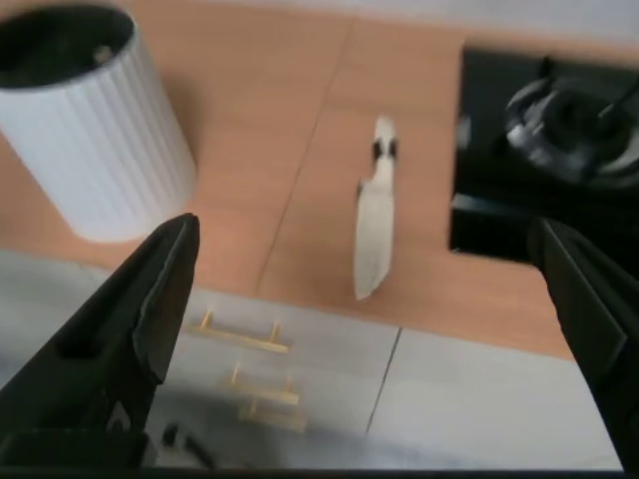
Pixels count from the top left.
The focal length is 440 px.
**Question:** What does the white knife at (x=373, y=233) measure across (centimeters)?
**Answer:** 4.0 centimeters

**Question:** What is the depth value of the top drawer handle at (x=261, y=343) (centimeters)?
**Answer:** 57.2 centimeters

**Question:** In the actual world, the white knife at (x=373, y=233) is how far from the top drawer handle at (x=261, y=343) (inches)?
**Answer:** 8.5 inches

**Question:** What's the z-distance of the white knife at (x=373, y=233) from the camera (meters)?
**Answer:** 0.488 meters

